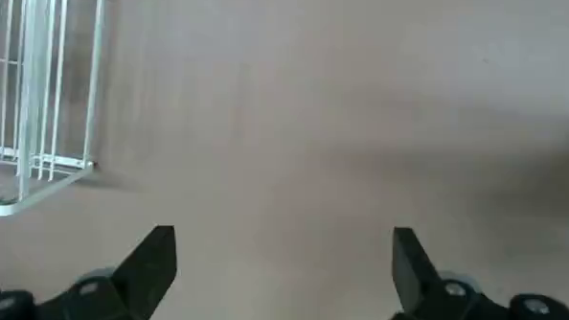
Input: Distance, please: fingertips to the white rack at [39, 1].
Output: approx. 43.9 centimeters
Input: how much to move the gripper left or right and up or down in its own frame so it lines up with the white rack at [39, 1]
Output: left: 30.4 centimeters; up: 14.3 centimeters
